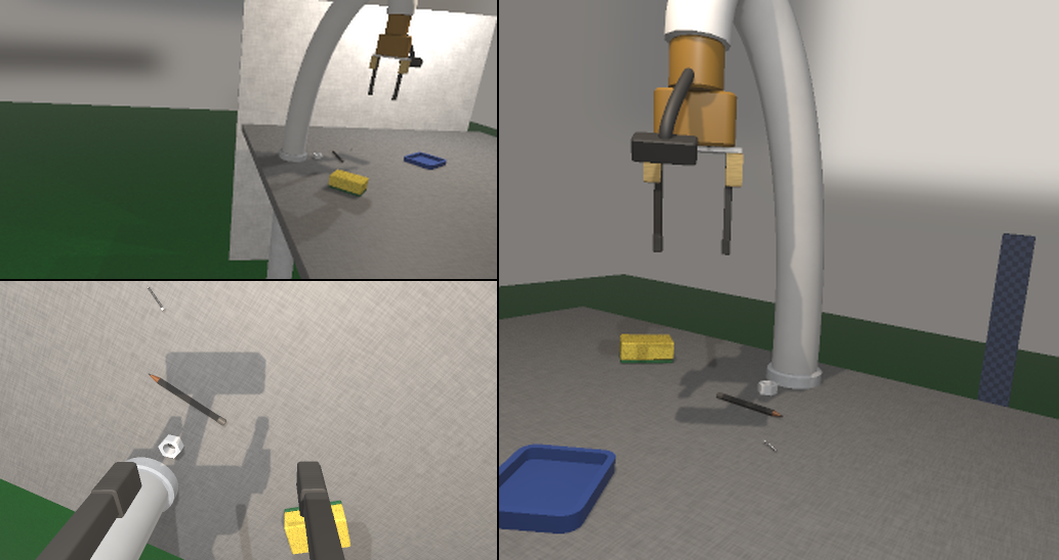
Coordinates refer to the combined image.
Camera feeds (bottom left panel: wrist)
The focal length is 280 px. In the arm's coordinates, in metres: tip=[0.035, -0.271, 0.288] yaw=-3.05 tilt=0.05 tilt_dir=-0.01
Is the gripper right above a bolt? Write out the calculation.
Bolt: pixel (156, 298)
Where the gripper would land: (259, 353)
Error right in the image ≈ -0.108 m
Error up in the image ≈ 0.060 m
Image right, in the arm's axes = (cos(yaw), sin(yaw)) = (cos(-3.05), sin(-3.05)) = (-0.996, -0.091)
Image up, in the arm's axes = (-sin(yaw), cos(yaw)) = (0.091, -0.996)
Move = error right * image right + error up * image up = -0.108 * (-0.996, -0.091) + 0.060 * (0.091, -0.996) = (0.113, -0.050) m
New position = tip + move = (0.035, -0.271) + (0.113, -0.050) = (0.148, -0.321) m
Length of the move = sqrt(0.113^2 + (-0.050)^2) = 0.124 m
Lined up (within 0.02 m)? 0.124 >= 0.02, so no
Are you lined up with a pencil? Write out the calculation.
Pencil: pixel (188, 399)
Where the gripper would land: (259, 353)
Error right in the image ≈ -0.085 m
Error up in the image ≈ -0.055 m
Image right, in the arm's axes = (cos(yaw), sin(yaw)) = (cos(-3.05), sin(-3.05)) = (-0.996, -0.091)
Image up, in the arm's axes = (-sin(yaw), cos(yaw)) = (0.091, -0.996)
Move = error right * image right + error up * image up = -0.085 * (-0.996, -0.091) + (-0.055) * (0.091, -0.996) = (0.080, 0.063) m
New position = tip + move = (0.035, -0.271) + (0.080, 0.063) = (0.115, -0.208) m
Length of the move = sqrt(0.080^2 + 0.063^2) = 0.102 m
Lined up (within 0.02 m)? 0.102 >= 0.02, so no
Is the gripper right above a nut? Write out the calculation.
Nut: pixel (168, 450)
Where the gripper would land: (259, 353)
Error right in the image ≈ -0.123 m
Error up in the image ≈ -0.130 m
Image right, in the arm's axes = (cos(yaw), sin(yaw)) = (cos(-3.05), sin(-3.05)) = (-0.996, -0.091)
Image up, in the arm's axes = (-sin(yaw), cos(yaw)) = (0.091, -0.996)
Move = error right * image right + error up * image up = -0.123 * (-0.996, -0.091) + (-0.130) * (0.091, -0.996) = (0.111, 0.141) m
New position = tip + move = (0.035, -0.271) + (0.111, 0.141) = (0.146, -0.130) m
Length of the move = sqrt(0.111^2 + 0.141^2) = 0.179 m
Lined up (within 0.02 m)? 0.179 >= 0.02, so no
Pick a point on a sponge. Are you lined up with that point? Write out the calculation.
Sponge: pixel (298, 527)
Where the gripper would land: (259, 353)
Error right in the image ≈ 0.052 m
Error up in the image ≈ -0.234 m
Image right, in the arm's axes = (cos(yaw), sin(yaw)) = (cos(-3.05), sin(-3.05)) = (-0.996, -0.091)
Image up, in the arm's axes = (-sin(yaw), cos(yaw)) = (0.091, -0.996)
Move = error right * image right + error up * image up = 0.052 * (-0.996, -0.091) + (-0.234) * (0.091, -0.996) = (-0.073, 0.228) m
New position = tip + move = (0.035, -0.271) + (-0.073, 0.228) = (-0.038, -0.043) m
Length of the move = sqrt((-0.073)^2 + 0.228^2) = 0.239 m
Lined up (within 0.02 m)? 0.239 >= 0.02, so no
